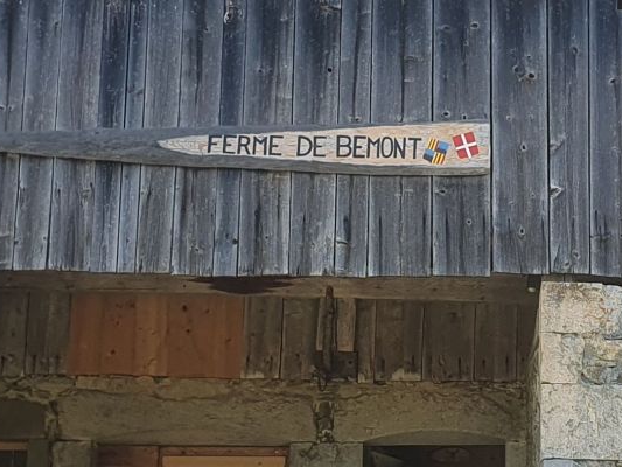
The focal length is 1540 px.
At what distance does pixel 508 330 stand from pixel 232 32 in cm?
275

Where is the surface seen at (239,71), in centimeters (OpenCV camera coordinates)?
(-27, -61, 585)

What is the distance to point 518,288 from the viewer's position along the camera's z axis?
6.49 m

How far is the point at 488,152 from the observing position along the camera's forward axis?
570 cm

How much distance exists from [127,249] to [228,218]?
38 cm

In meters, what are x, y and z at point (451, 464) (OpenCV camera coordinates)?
(0.77, 1.27, 8.45)

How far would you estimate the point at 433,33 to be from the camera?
231 inches

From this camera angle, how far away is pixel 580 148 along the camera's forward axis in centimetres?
571

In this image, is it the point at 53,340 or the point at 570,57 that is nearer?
the point at 570,57

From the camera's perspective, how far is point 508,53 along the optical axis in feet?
19.1

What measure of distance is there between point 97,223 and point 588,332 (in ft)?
6.02

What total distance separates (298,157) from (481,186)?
0.69m

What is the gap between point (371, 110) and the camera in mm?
5782

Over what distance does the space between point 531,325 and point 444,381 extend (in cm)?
55

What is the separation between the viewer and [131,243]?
224 inches

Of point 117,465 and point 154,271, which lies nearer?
point 154,271

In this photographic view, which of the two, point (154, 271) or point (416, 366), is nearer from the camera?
point (154, 271)

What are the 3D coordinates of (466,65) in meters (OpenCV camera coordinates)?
(0.59, -0.64, 5.82)

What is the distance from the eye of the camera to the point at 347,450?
792 cm

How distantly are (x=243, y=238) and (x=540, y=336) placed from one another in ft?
3.76

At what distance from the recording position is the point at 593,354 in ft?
18.0
